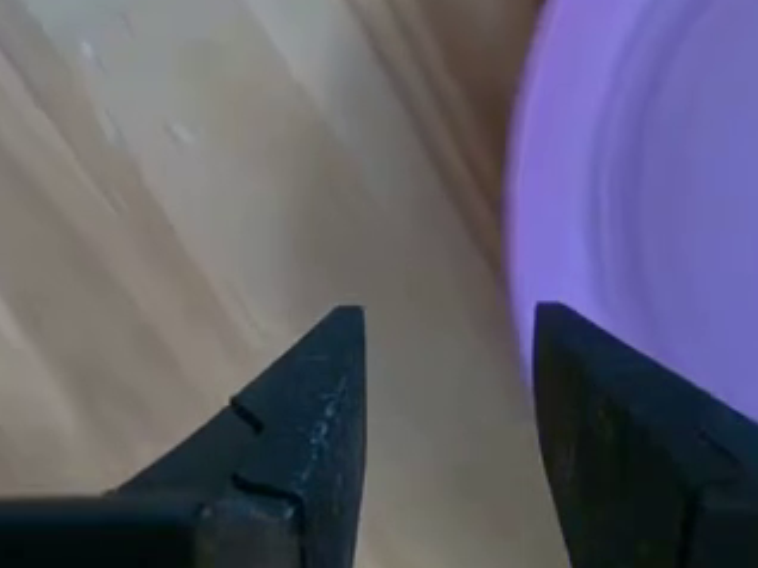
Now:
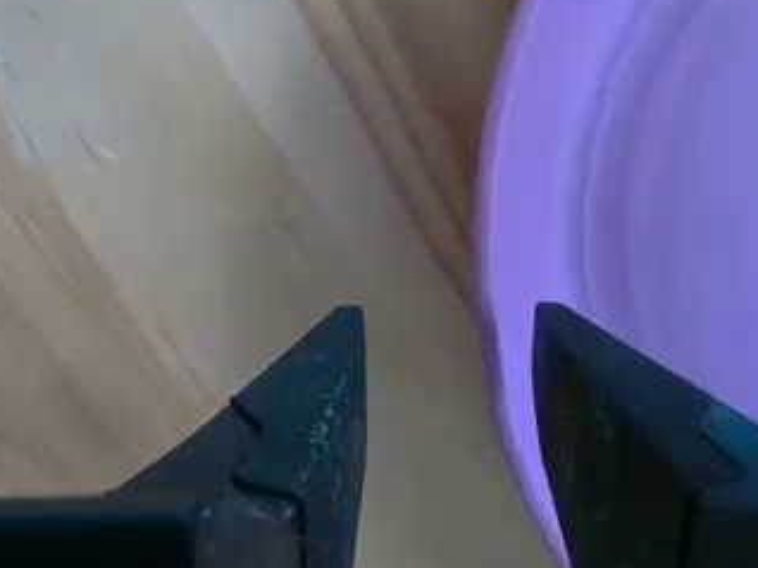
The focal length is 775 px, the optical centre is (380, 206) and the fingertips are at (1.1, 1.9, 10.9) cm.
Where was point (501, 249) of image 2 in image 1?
[527, 224]
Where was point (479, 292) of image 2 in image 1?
[507, 262]
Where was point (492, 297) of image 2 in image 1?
[519, 267]
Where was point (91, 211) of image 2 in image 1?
[170, 184]
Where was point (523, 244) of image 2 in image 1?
[546, 220]
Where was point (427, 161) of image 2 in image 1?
[463, 144]
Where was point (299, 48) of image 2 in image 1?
[350, 43]
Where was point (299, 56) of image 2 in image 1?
[350, 49]
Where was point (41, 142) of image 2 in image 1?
[125, 123]
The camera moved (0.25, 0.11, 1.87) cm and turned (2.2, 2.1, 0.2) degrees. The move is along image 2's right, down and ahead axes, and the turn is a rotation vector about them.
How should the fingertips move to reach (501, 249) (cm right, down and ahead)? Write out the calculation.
Match in image 1: (527, 224)
Lens distortion: small
With the camera's turn undone = (527, 224) rotated by (-2.2, -2.1, -0.2) degrees = (498, 253)
Parallax in y = 253 − 249 = 4 px, too small to triangulate
Depth ≈ 12.9 cm
Right of the camera = (x − centre x) × depth / focal length = (501 − 380) × 12.9 / 775 = 2.0 cm
Down from the camera = (y − centre y) × depth / focal length = (249 − 206) × 12.9 / 775 = 0.7 cm
Offset = (right, down, depth) − fingertips = (2.0, 0.7, 12.9) − (1.1, 1.9, 10.9) = (0.9, -1.2, 2.0) cm
Between the fingers? no
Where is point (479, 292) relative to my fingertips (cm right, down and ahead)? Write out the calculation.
Match in image 1: (507, 262)
Lens distortion: small
With the camera's turn undone = (507, 262) rotated by (-2.2, -2.1, -0.2) degrees = (479, 291)
Parallax in y = 291 − 292 = -1 px, too small to triangulate
Depth ≈ 12.7 cm
Right of the camera = (x − centre x) × depth / focal length = (479 − 380) × 12.7 / 775 = 1.6 cm
Down from the camera = (y − centre y) × depth / focal length = (292 − 206) × 12.7 / 775 = 1.4 cm
Offset = (right, down, depth) − fingertips = (1.6, 1.4, 12.7) − (1.1, 1.9, 10.9) = (0.5, -0.5, 1.8) cm
Between the fingers? no
